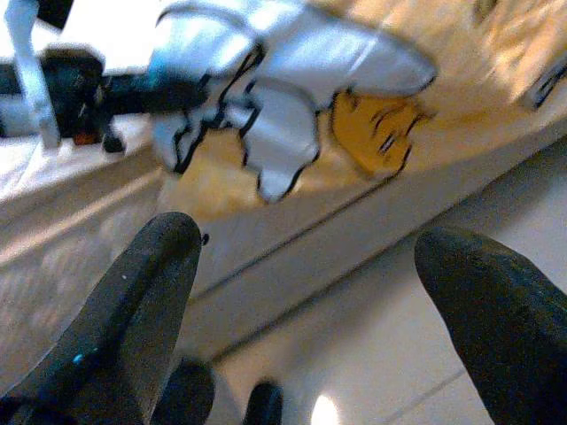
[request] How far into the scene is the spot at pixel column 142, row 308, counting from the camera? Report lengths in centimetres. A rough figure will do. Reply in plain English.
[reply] Measured from the camera, the spot at pixel column 142, row 308 is 7 cm away.
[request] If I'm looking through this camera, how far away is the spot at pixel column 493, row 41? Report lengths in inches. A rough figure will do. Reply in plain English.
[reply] The distance between the lens and the spot at pixel column 493, row 41 is 15 in.
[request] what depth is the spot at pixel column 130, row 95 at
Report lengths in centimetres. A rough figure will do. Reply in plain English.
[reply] From the viewpoint of this photo, the spot at pixel column 130, row 95 is 26 cm away.
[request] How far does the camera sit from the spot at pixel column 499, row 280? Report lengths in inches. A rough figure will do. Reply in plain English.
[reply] The depth of the spot at pixel column 499, row 280 is 3 in.
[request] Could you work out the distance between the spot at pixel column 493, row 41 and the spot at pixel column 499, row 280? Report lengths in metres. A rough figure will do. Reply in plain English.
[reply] The 3D distance between the spot at pixel column 493, row 41 and the spot at pixel column 499, row 280 comes to 0.41 m.
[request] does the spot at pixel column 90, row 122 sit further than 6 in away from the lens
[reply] yes
